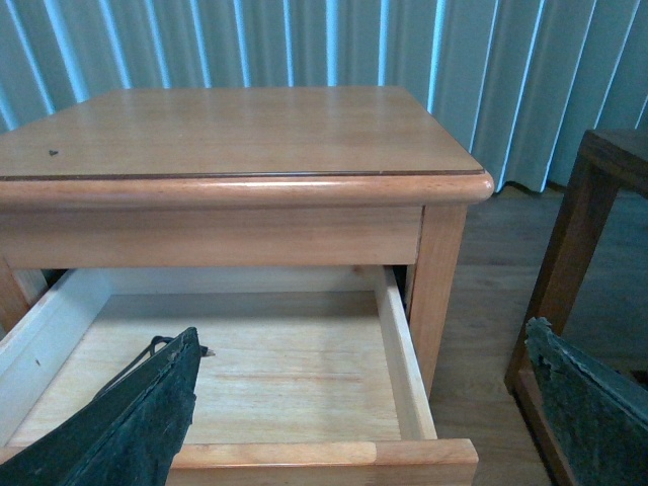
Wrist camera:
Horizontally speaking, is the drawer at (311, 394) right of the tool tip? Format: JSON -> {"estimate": false}
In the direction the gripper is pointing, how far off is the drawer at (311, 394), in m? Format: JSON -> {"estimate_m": 0.179}
